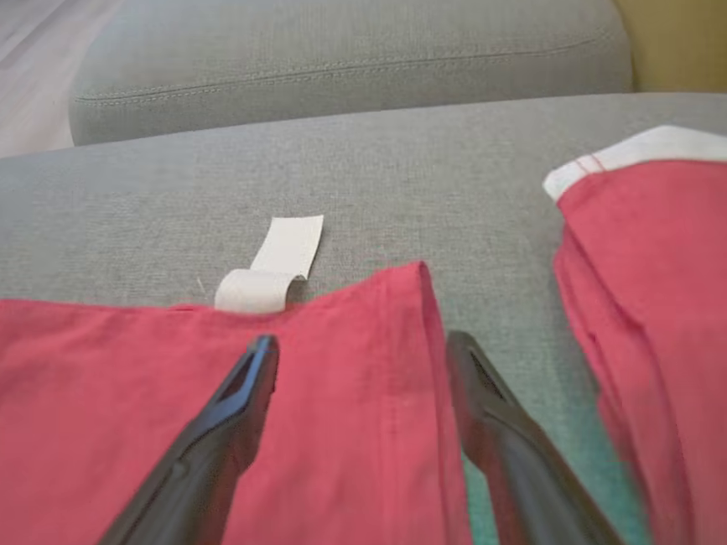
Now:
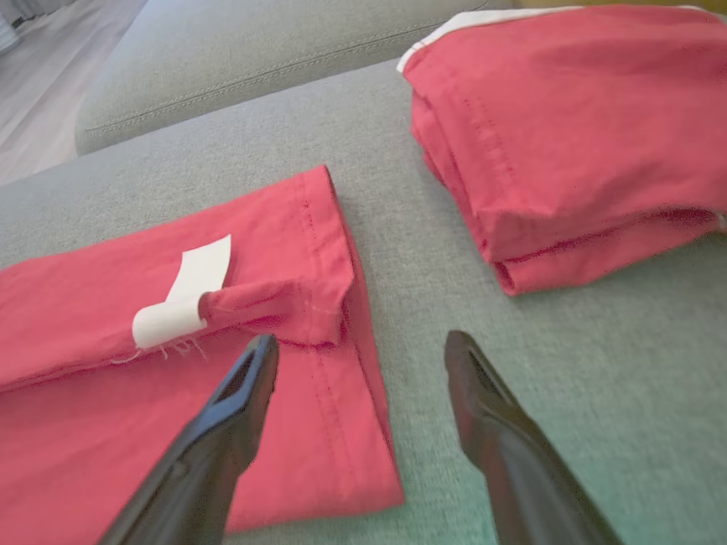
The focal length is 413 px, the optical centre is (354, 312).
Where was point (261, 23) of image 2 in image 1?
[318, 2]
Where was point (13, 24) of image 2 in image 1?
out of view
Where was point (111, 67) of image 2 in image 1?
[124, 20]
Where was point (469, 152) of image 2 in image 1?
[719, 479]
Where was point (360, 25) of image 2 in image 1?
[444, 33]
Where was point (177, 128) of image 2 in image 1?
[194, 152]
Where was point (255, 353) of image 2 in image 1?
on the gripper
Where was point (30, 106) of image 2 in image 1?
[38, 20]
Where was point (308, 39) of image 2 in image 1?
[376, 39]
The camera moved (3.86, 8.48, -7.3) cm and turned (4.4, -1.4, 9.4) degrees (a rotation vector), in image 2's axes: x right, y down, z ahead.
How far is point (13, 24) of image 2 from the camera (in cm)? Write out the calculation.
In image 1: out of view, so can't triangulate
Depth ≈ 280.9 cm
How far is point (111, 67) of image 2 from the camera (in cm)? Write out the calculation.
In image 1: (124, 20)
Lens distortion: too large to triangulate
Depth ≈ 50.8 cm
